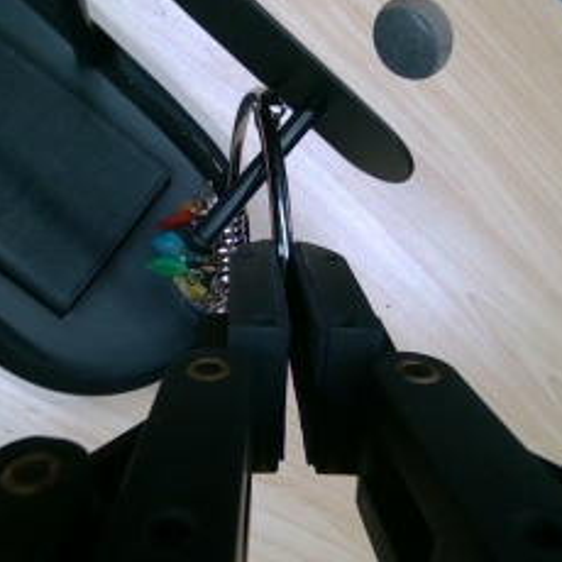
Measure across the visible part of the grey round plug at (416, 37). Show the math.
Actual span ≈ 4.6 cm
Edge pixels: (375, 37), (453, 37)
Span in pixels = 453 - 375 = 78 px
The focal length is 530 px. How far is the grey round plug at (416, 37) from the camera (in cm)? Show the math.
Depth = focal length · actual span / span in pixels = 530 · 4.6 / 78 = 31.3 cm
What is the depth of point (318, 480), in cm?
30.9
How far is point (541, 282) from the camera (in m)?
0.323
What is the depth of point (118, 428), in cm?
29.1
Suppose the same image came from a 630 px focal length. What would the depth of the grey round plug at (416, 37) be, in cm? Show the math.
Depth = focal length · actual span / span in pixels = 630 · 4.6 / 78 = 37.2 cm
